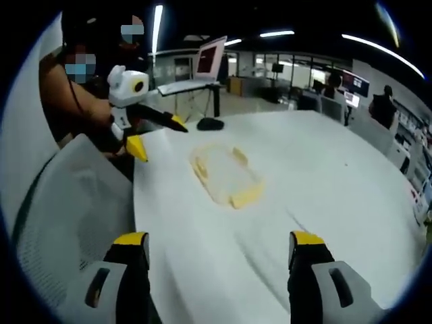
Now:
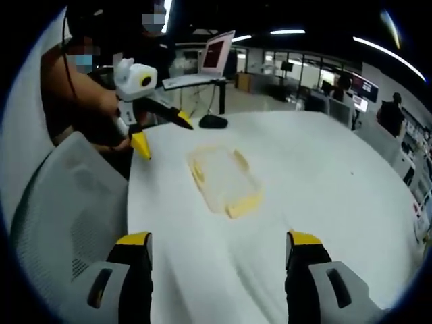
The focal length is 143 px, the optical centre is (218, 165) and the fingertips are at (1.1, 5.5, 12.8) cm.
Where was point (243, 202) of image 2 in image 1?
[246, 194]
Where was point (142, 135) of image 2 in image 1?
[138, 138]
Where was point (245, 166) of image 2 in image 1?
[245, 163]
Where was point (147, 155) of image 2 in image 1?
[144, 158]
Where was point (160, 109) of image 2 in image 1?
[153, 114]
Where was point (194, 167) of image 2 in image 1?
[196, 164]
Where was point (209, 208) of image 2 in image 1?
[213, 201]
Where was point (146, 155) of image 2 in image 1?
[143, 158]
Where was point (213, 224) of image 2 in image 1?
[218, 215]
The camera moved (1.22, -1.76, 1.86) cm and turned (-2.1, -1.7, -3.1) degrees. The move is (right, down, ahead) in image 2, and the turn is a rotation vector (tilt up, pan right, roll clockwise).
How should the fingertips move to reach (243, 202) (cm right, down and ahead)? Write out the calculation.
Same point in image 1: (246, 194)
Lens distortion: small
Corrected for the turn = (246, 194) rotated by (2.1, 1.7, 3.1) degrees = (249, 190)
Shift in y = 190 − 202 = -12 px
Pixels from centre = 190 − 165 = 25 px
Depth = (focal length × move down − pixels from centre × move ahead) / shift = (143 × (-1.76) − 25 × 1.86) / (-12) = (-251.68 − 46.5) / (-12) = -298.18 / (-12) = 24.8 cm
Right of the camera ≈ 4.6 cm
Down from the camera ≈ 6.5 cm
Offset = (right, down, depth) − fingertips = (4.6, 6.5, 24.8) − (1.1, 5.5, 12.8) = (3.5, 1.0, 12.0) cm
Is that point where the fingertips would close? no
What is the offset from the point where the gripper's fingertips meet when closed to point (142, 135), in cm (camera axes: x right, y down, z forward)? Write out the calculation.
Same point in image 1: (138, 138)
Lens distortion: too large to triangulate
Estimated depth ≈ 21.4 cm
Right of the camera ≈ -12.7 cm
Down from the camera ≈ -5.1 cm
Offset = (right, down, depth) − fingertips = (-12.7, -5.1, 21.4) − (1.1, 5.5, 12.8) = (-13.8, -10.6, 8.6) cm
Is that point where the fingertips would close? no
